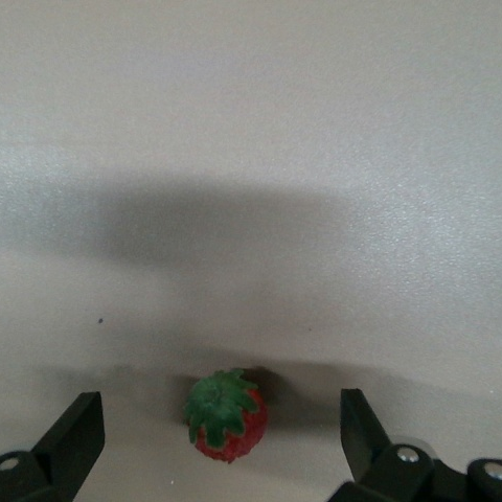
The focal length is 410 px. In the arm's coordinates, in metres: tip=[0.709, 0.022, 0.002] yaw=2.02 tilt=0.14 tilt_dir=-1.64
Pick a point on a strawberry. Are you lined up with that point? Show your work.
Strawberry: pixel (224, 410)
Where the gripper would land: (222, 399)
Error right in the picture ≈ 0.004 m
Error up in the picture ≈ 0.005 m, ignoring height (the point only appears below the landing spot because of the viewpoint)
Picture right, in the arm's axes = (cos(yaw), sin(yaw)) = (cos(2.02), sin(2.02)) = (-0.434, 0.901)
Picture up, in the arm's axes = (-sin(yaw), cos(yaw)) = (-0.901, -0.434)
Move = error right · picture right + error up · picture up = 0.004 · (-0.434, 0.901) + 0.005 · (-0.901, -0.434) = (-0.006, 0.001) m
New position = tip + move = (0.709, 0.022) + (-0.006, 0.001) = (0.703, 0.023) m
Length of the move = √((-0.006)² + 0.001²) = 0.006 m
Lined up (within 0.02 m)? 0.006 < 0.02, so yes
